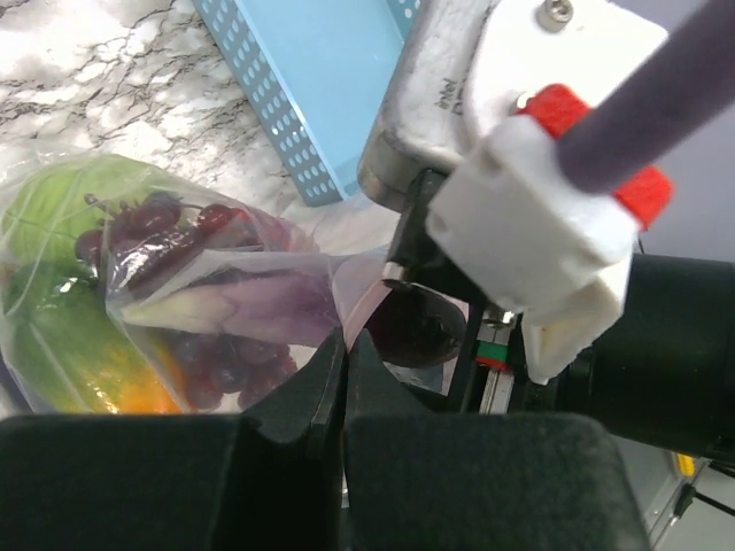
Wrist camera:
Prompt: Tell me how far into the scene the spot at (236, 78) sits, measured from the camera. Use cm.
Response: 38.2 centimeters

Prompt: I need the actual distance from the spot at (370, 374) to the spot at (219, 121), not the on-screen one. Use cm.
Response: 34.5 centimeters

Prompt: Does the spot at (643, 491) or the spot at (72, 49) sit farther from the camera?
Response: the spot at (643, 491)

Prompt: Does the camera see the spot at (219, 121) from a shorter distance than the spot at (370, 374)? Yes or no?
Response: no

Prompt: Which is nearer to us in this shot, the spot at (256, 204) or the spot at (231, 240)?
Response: the spot at (231, 240)

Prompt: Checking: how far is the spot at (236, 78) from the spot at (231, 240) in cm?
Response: 20.4 centimeters

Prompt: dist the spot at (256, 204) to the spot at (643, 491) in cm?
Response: 77.4 centimeters

